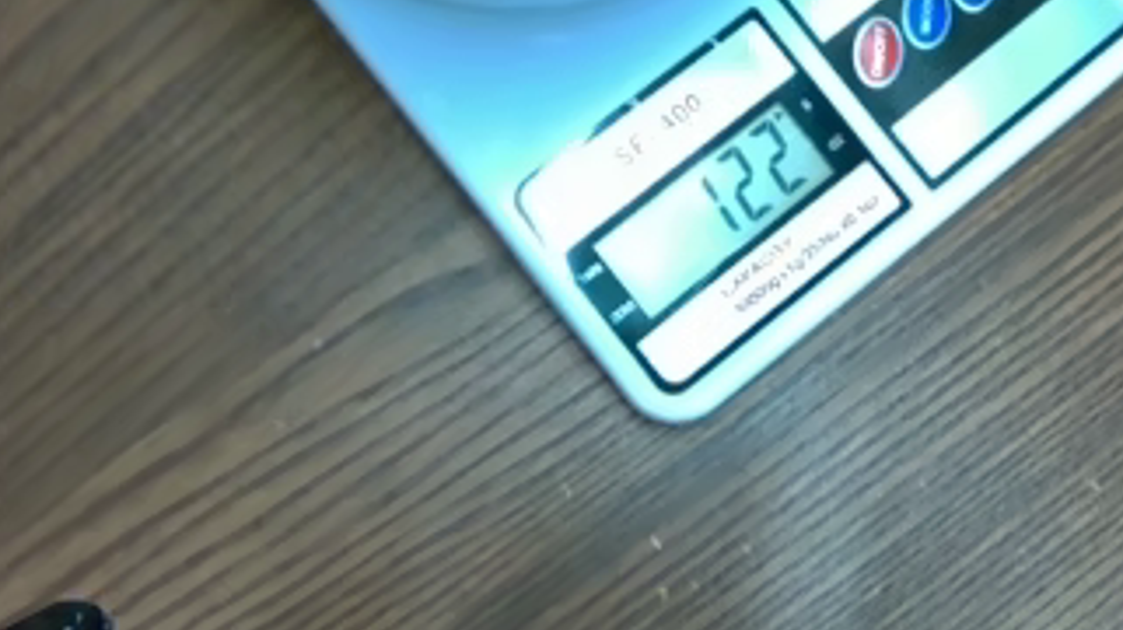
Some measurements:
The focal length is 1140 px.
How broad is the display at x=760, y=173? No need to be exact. 2 cm
